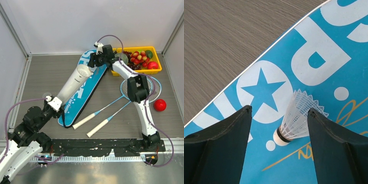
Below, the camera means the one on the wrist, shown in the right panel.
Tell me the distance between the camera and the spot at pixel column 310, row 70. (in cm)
Estimated at 22 cm.
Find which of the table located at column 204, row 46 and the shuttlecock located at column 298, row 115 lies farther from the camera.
My answer is the table.
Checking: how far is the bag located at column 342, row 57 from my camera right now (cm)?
Approximately 21 cm.
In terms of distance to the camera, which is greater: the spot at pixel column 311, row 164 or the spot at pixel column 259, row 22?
The spot at pixel column 259, row 22 sits farther back.
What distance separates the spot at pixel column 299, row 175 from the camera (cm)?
That's 20 cm.
